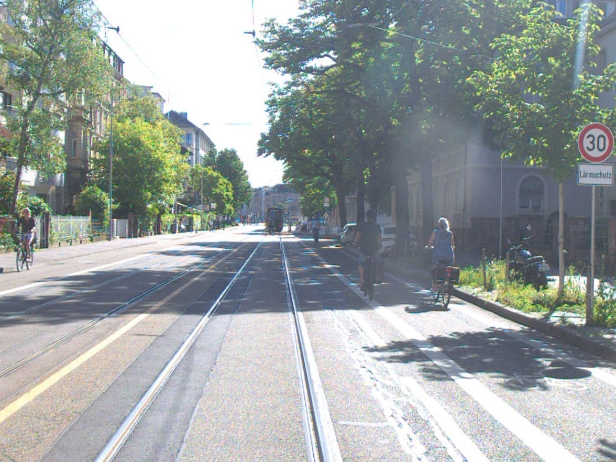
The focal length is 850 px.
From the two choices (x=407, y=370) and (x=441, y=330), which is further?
(x=441, y=330)

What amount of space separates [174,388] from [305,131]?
49.0 m

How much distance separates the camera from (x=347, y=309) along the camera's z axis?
50.0 feet

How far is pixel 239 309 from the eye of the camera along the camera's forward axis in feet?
48.6

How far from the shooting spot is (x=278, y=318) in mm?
13439

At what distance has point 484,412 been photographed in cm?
710

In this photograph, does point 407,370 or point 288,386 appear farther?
point 407,370

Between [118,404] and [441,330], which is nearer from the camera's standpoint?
[118,404]

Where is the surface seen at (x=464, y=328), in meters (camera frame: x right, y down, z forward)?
(2.42, 1.43, 13.08)

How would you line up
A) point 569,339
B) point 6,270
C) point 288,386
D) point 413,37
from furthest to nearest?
point 413,37 > point 6,270 > point 569,339 > point 288,386

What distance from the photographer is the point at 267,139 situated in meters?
64.2

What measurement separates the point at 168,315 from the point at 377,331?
12.2 feet

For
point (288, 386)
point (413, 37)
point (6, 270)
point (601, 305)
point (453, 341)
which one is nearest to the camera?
point (288, 386)

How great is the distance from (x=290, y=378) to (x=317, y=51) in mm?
25318

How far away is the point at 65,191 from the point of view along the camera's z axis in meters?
66.8

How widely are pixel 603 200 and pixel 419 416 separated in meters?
35.8

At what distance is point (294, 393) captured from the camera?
7.62 metres

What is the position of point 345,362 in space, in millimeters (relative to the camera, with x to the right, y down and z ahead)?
(417, 1391, 9406)

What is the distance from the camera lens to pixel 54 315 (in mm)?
13370

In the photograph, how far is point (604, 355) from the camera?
10.9 metres

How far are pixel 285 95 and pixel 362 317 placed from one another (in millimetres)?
37872

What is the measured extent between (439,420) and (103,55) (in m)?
38.9

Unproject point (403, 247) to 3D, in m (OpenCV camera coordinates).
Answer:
(3.86, 0.63, 34.39)
